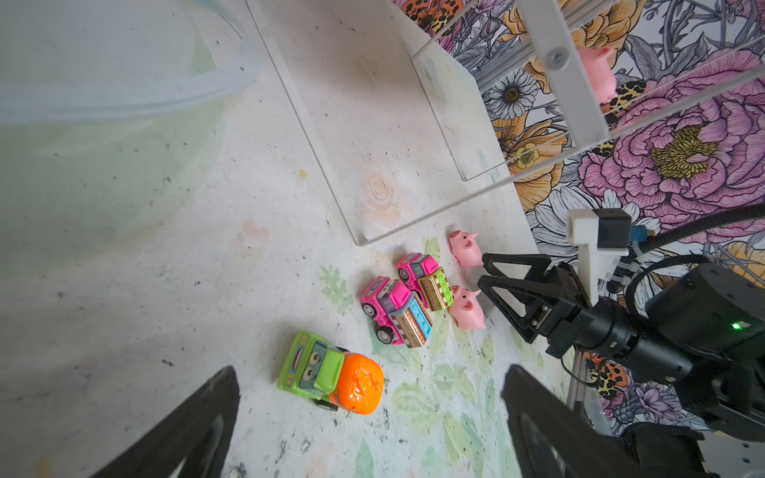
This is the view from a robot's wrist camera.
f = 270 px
Seen from the camera, the orange-and-green car @ 325,374 lies at a depth of 13.5 cm.
The length of the orange-and-green car @ 325,374 is about 5.5 cm.
From the lens, the pink pig @ 466,311 is about 27.6 cm away.
The actual distance between the orange-and-green car @ 325,374 and the pink pig @ 466,311 is close to 18.6 cm.
